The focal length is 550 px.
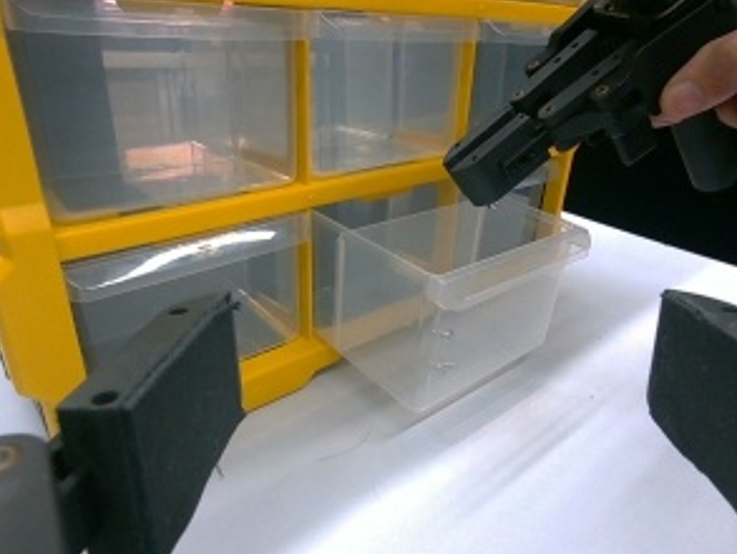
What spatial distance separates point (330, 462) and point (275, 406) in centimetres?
5.3

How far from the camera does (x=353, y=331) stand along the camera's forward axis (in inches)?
11.51

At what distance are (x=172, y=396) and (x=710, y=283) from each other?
21.43 inches

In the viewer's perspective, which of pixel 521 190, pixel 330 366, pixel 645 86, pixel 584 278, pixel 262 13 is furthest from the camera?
pixel 584 278

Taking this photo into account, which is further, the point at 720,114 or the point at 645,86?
the point at 720,114

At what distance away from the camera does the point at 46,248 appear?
206 millimetres

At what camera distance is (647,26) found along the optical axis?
20.9 cm

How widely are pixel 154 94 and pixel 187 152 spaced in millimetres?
27

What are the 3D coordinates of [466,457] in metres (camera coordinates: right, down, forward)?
(0.051, 0.094, 0.281)

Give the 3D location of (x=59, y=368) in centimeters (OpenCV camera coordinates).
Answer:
(-12.4, 3.7, 22.6)

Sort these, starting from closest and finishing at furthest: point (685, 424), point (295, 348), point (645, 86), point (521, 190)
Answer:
1. point (685, 424)
2. point (645, 86)
3. point (295, 348)
4. point (521, 190)

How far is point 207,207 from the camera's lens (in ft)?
0.824

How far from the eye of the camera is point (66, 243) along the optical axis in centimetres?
21.7

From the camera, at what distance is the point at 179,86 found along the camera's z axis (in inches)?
9.15

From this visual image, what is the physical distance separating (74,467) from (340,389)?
10.40 inches

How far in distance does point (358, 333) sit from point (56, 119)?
16.3 centimetres

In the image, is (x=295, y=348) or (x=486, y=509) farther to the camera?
(x=295, y=348)

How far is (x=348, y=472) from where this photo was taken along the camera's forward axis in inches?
10.59

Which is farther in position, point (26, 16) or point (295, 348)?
point (295, 348)

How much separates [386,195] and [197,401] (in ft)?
0.821

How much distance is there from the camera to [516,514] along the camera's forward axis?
0.819 ft

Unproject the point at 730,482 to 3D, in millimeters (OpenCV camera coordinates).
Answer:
(53, 30, 76)

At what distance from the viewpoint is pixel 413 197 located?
1.122 feet
